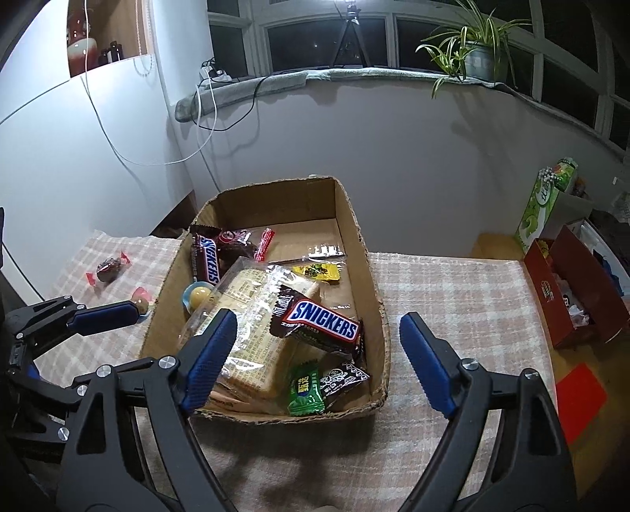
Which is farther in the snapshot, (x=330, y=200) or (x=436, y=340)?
(x=330, y=200)

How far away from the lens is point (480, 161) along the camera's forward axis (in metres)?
0.486

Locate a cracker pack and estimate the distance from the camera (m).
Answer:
(256, 311), 0.177 m

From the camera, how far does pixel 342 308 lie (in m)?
0.216

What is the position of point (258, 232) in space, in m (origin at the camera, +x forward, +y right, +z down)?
(0.312, -0.077, -0.022)

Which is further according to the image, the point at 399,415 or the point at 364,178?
the point at 364,178

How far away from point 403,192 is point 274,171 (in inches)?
14.13

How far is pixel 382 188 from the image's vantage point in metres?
0.612

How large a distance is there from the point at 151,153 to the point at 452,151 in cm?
81.4

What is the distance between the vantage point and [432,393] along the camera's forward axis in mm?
70

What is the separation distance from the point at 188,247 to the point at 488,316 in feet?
1.019

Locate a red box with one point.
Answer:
(571,292)

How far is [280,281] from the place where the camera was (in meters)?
0.193

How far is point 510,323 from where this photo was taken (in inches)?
6.88

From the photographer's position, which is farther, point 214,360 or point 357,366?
point 357,366

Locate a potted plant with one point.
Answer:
(477, 51)

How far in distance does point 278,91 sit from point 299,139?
0.139m

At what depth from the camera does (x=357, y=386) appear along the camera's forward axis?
0.508ft

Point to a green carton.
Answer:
(540, 213)

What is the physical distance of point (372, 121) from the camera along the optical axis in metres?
0.504

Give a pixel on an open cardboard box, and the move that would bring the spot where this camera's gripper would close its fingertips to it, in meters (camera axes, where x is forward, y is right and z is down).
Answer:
(276, 197), offset (0.172, -0.052, -0.102)

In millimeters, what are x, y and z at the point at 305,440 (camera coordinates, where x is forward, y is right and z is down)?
(136, -8, 139)
